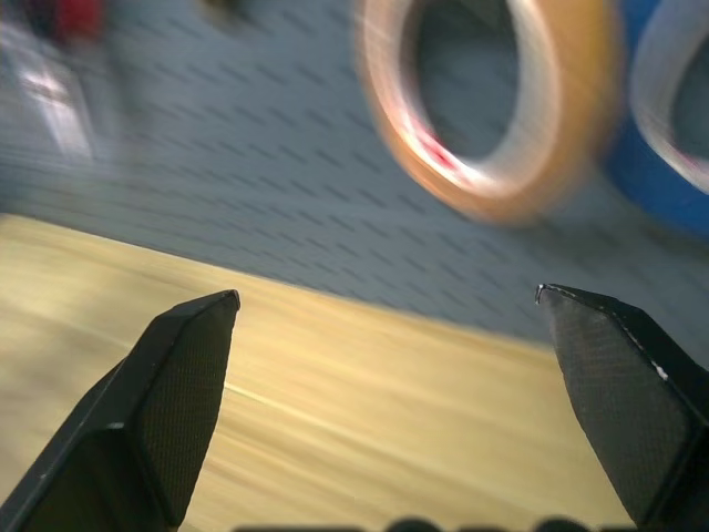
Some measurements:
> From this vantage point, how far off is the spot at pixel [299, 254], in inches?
About 15.0 inches from the camera.
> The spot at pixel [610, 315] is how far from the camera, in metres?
The camera is 0.079 metres from the spot at pixel [610, 315].
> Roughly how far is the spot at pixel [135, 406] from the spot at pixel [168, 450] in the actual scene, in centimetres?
Around 1.2 centimetres, point to point.
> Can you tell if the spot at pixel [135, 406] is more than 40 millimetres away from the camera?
yes
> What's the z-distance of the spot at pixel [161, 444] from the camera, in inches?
2.6 inches or so.
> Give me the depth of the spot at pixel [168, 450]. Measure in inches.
2.7 inches, roughly.
